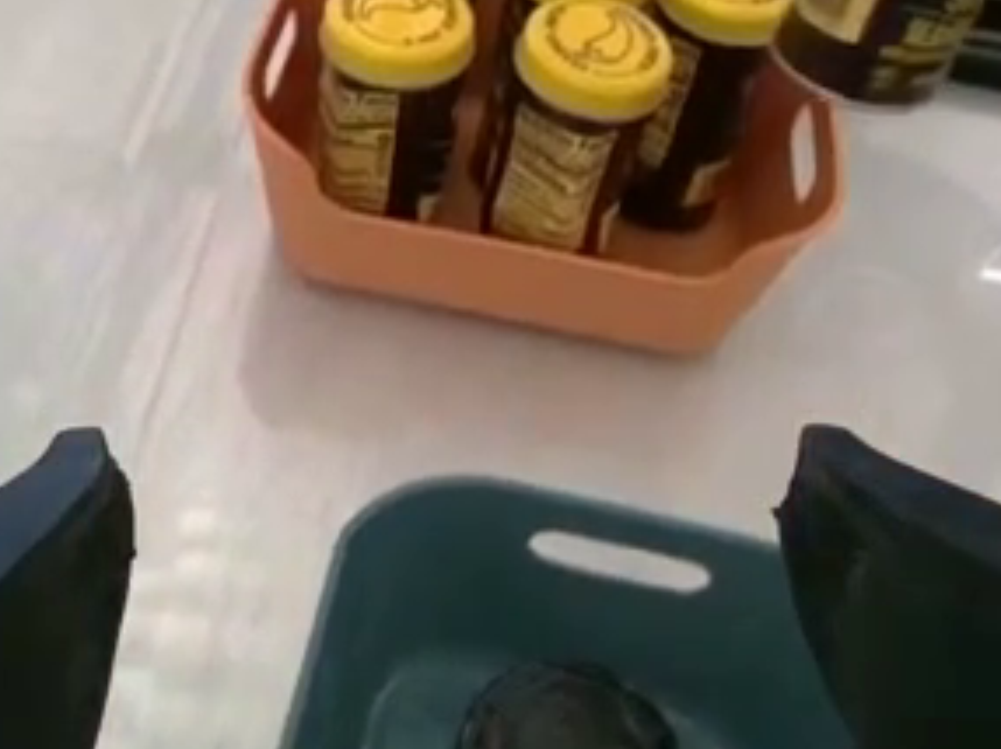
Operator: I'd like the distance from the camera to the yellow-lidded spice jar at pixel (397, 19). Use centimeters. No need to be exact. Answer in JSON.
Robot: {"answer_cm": 37}
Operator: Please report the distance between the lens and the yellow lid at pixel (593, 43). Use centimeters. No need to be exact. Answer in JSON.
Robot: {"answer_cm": 36}
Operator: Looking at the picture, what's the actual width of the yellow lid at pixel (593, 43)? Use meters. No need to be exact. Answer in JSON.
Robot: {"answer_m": 0.05}
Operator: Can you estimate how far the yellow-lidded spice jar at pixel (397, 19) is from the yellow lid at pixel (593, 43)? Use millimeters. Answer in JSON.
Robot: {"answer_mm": 63}
